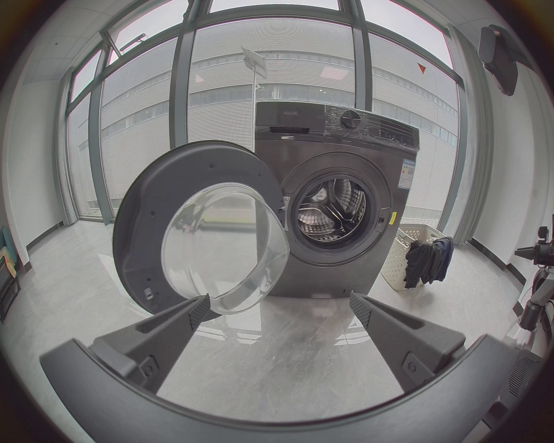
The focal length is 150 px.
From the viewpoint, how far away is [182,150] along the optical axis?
0.21 metres

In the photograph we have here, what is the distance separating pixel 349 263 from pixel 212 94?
4.948 feet

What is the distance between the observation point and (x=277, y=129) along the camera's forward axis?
0.41 metres

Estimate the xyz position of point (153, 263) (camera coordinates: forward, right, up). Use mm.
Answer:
(210, -212, -73)

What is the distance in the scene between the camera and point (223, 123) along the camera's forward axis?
40.87 inches

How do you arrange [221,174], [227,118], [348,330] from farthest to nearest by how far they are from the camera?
1. [227,118]
2. [348,330]
3. [221,174]

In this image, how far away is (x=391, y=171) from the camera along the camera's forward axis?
0.42 metres

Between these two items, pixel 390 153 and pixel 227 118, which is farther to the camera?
pixel 227 118

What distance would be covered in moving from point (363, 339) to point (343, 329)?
4.04 inches

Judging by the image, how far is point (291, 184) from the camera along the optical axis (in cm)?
48.0

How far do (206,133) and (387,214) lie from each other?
4.465ft

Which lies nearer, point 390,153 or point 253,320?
point 390,153

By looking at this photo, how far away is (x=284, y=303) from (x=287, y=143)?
700mm

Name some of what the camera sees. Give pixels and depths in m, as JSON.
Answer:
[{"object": "machine", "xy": [340, 196], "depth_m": 0.531}, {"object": "open door", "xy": [196, 224], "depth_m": 0.260}]

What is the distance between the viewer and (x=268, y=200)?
0.40 meters

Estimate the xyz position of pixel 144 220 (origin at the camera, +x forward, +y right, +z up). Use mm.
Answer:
(185, -203, 2)

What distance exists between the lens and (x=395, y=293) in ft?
2.29

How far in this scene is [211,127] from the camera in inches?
41.40
